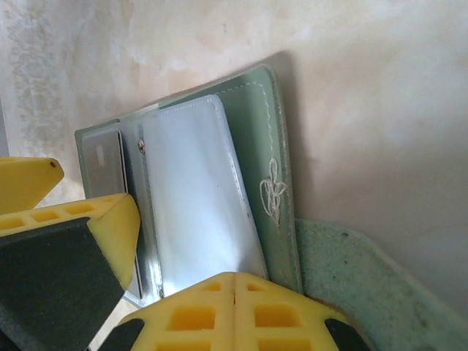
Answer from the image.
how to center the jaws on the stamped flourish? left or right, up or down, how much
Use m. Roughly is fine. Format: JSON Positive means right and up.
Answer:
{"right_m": 0.01, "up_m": 0.03}
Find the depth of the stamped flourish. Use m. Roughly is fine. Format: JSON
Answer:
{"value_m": 0.08}
